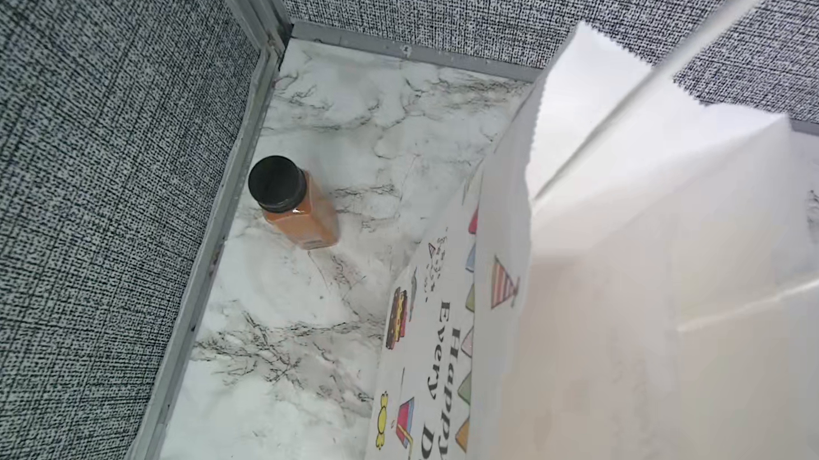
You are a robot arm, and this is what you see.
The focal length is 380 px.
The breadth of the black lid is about 5 cm.
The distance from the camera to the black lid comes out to 31 cm.
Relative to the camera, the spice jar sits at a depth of 32 cm.
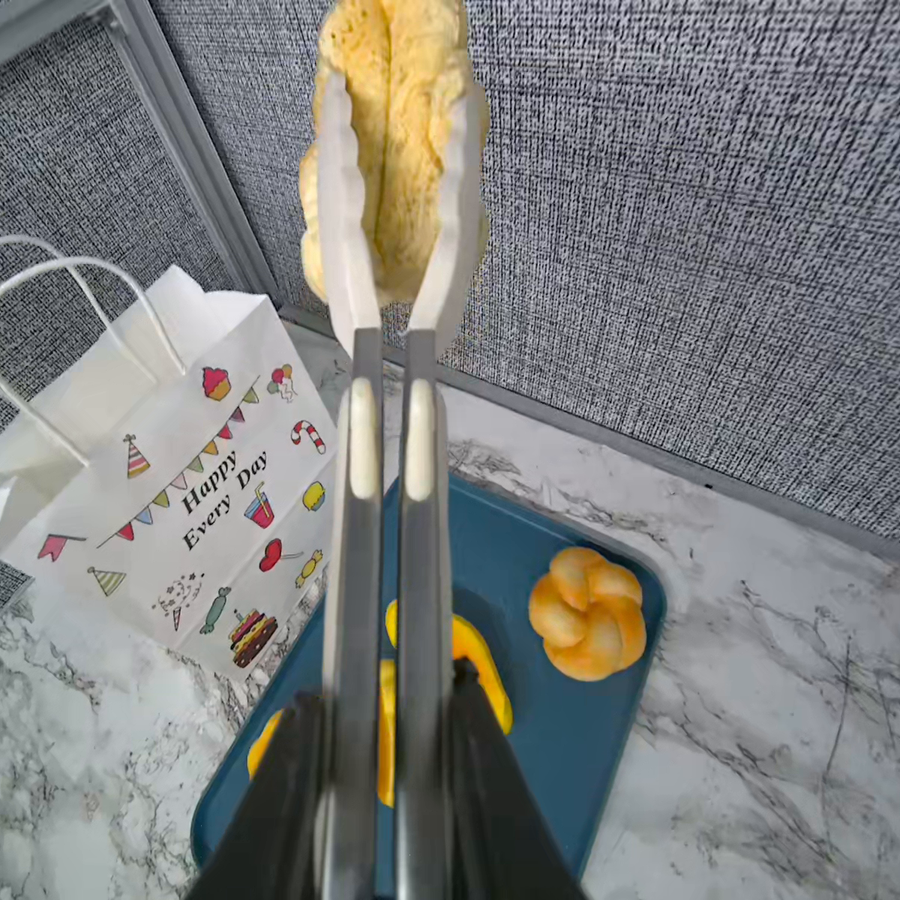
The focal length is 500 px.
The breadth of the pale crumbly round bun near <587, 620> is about 9 cm.
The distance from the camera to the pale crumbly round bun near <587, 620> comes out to 40 cm.
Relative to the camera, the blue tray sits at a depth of 40 cm.
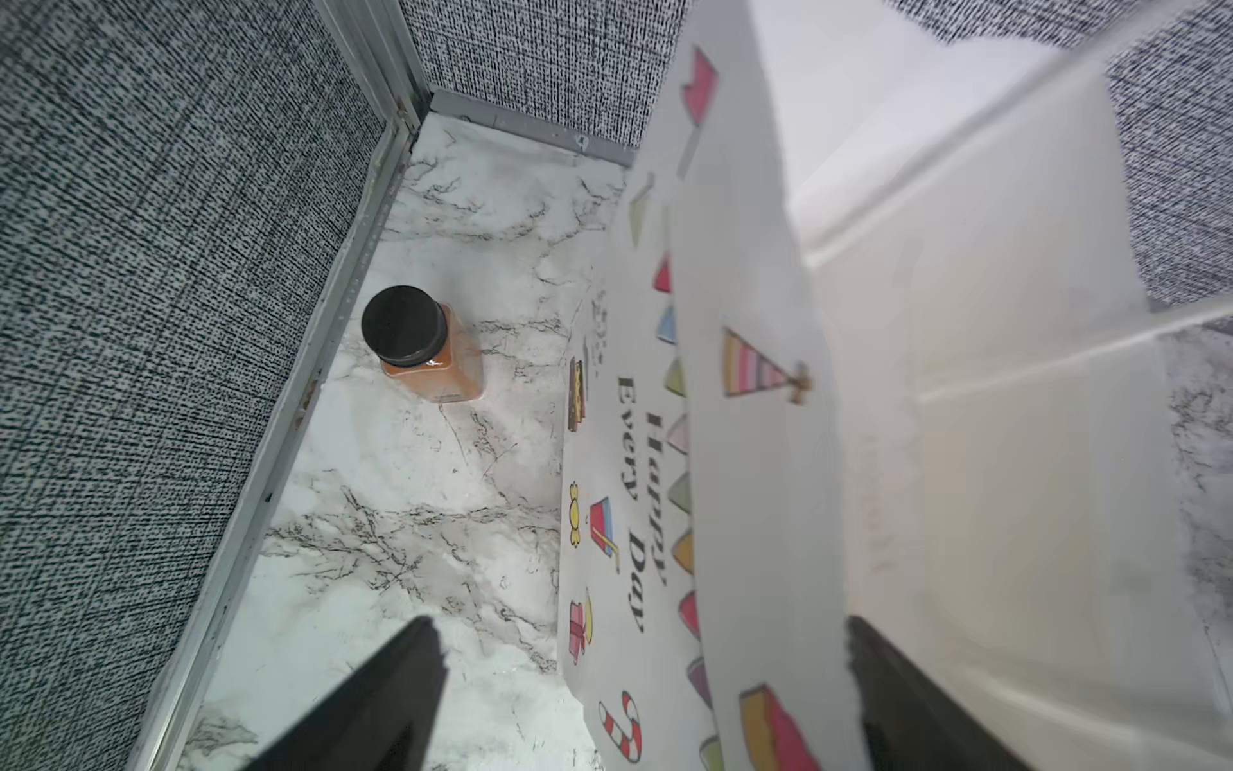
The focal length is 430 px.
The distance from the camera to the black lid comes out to 24 cm.
